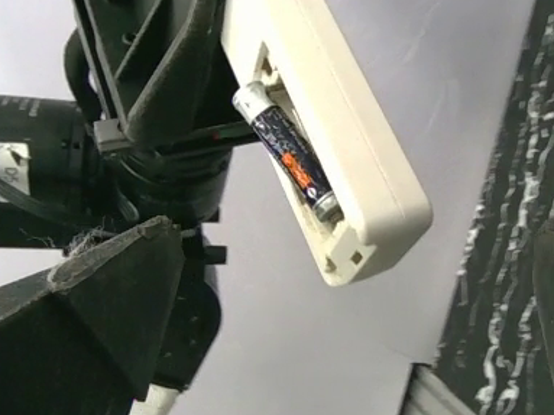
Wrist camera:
Along the camera's viewing axis, the point at 107,181 is 32.4cm out.
The point at 489,292 lies at roughly 70.1cm from the camera.
Comparing the point at 537,340 and the point at 480,177, the more distant object is the point at 480,177.
distance from the point at 305,405 to the point at 537,340 is roughly 30.4cm
The camera sees the point at 224,336 at a depth of 74.8cm.
The 3D distance between the point at 107,181 and the point at 489,292 comes to 51.0cm.
In this image, the depth of the point at 305,405 is roughly 78.3cm.
From where the picture was taken, the point at 534,32 is about 73.4cm away.
